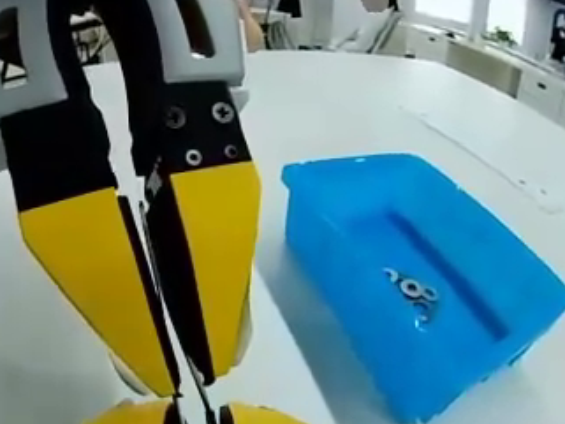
Which is closer to where the photo was taken from, the surface at 453,314 or the surface at 389,352? Use a full sentence. From the camera's viewpoint, the closer of the surface at 453,314 and the surface at 389,352 is the surface at 389,352.
At what distance from the camera does the surface at 358,366 appear? Roughly is fine. Use a full sentence. From the lens, the surface at 358,366 is about 18 centimeters away.
Could you figure out which of the surface at 317,32 and the surface at 201,287 is farther away? Use a full sentence. Comparing the surface at 201,287 and the surface at 317,32, the more distant object is the surface at 317,32.
The surface at 215,317 is how far from the camera? Roughly is fine. Use a full sentence. The surface at 215,317 is at a depth of 8 centimeters.
How far off is the surface at 476,303 from whoever took this picture? Roughly is fine. Use a full sentence. Looking through the camera, the surface at 476,303 is about 22 centimeters away.
